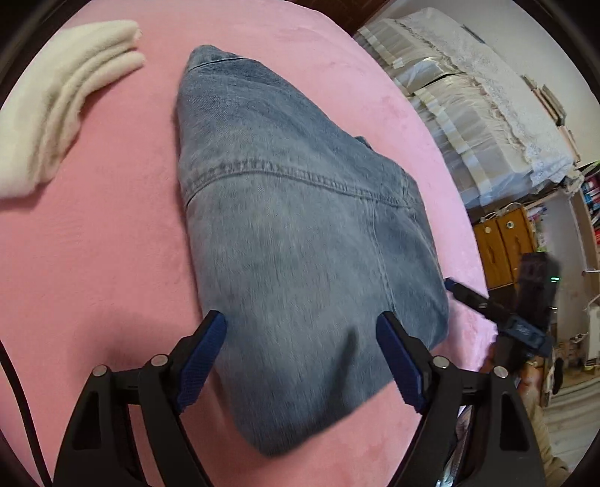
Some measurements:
Quick one: depth of the spot at pixel (350, 190)? (in cm)
roughly 20.4 cm
What is the distance between the camera and the spot at pixel (249, 401)? (in cm)
roughly 10.6 cm
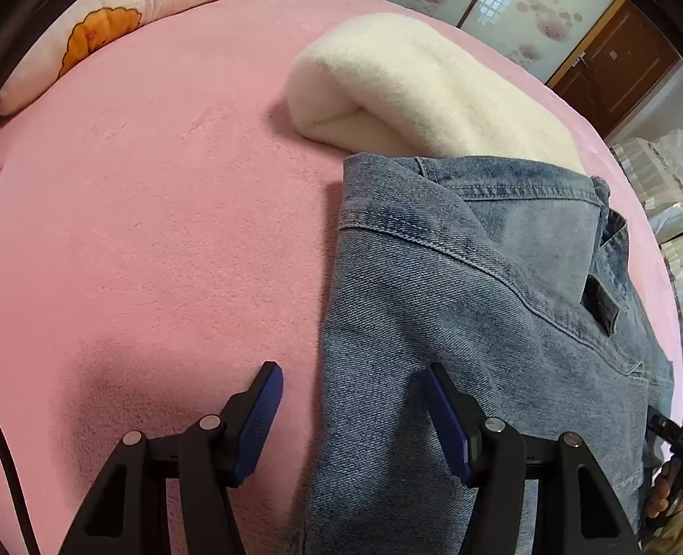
Quick one: depth of the spot at pixel (358, 488)? (in cm)
roughly 9.1 cm
What is the distance between the camera and the spot at pixel (413, 308)? (in cm)
roughly 11.9 cm
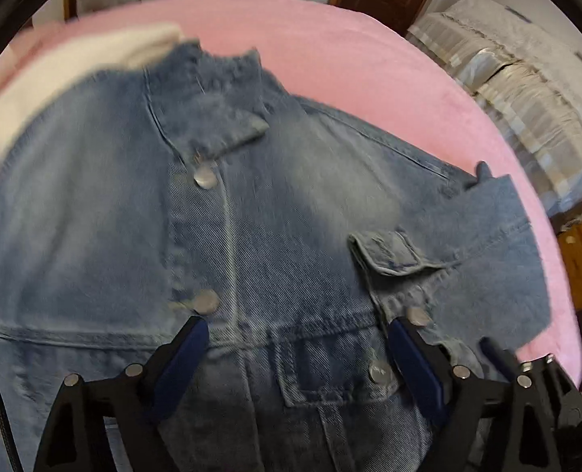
Quick one: depth of the spot at pixel (398, 431)? (in cm)
roughly 10.9 cm
What is the distance between the camera and the spot at pixel (357, 170)? (in cm)
roughly 20.2 cm
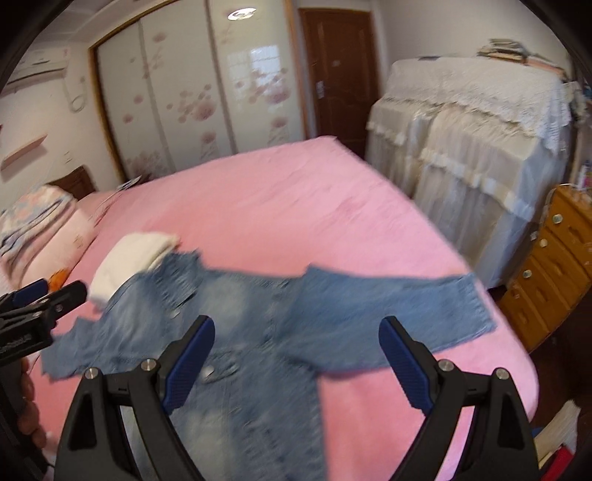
Quick one: depth of the spot at pixel (398, 157)? (in cm)
roughly 132.2 cm
What is the distance between the camera and the spot at pixel (231, 349)? (in cm)
roughly 37.6 cm
